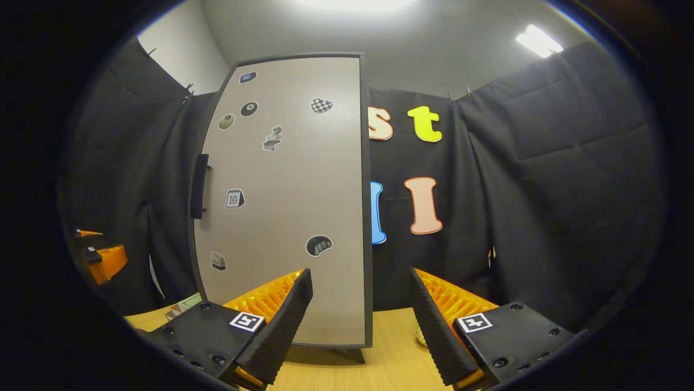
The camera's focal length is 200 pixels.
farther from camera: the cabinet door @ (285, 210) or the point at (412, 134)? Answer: point at (412, 134)
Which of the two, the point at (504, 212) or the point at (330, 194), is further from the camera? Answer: point at (504, 212)
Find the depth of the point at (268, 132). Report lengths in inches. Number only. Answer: 14.2
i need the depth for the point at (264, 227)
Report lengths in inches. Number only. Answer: 13.2
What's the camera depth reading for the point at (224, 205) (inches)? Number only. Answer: 13.3
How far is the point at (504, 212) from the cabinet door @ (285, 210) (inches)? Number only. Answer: 33.2
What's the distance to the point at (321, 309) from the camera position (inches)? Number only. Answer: 12.2
